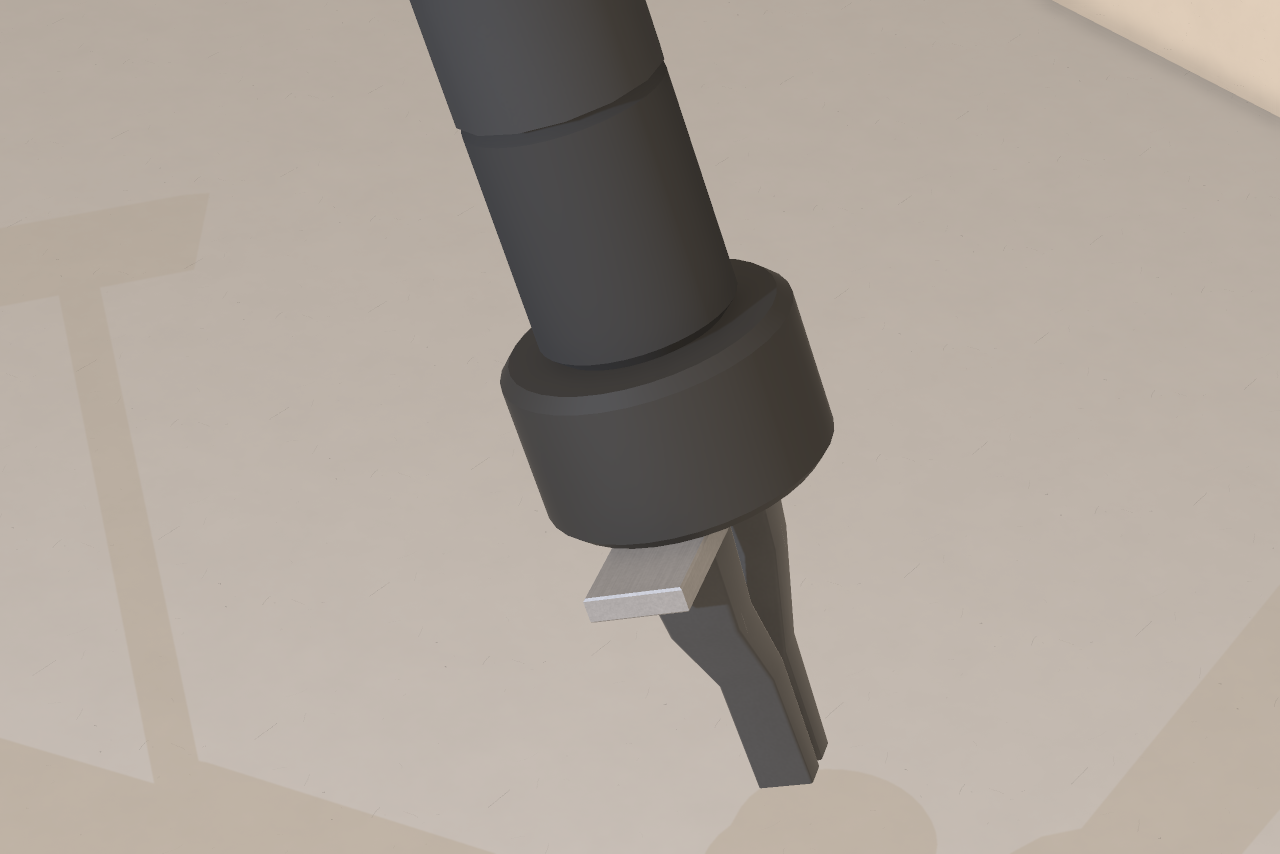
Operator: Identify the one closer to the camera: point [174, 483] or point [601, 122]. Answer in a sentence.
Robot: Point [601, 122] is closer to the camera.
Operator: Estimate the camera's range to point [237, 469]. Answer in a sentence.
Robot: Point [237, 469] sits about 3.06 metres away.
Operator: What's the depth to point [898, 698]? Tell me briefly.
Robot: About 2.77 metres from the camera.
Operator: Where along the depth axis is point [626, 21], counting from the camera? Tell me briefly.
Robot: 0.59 metres from the camera.
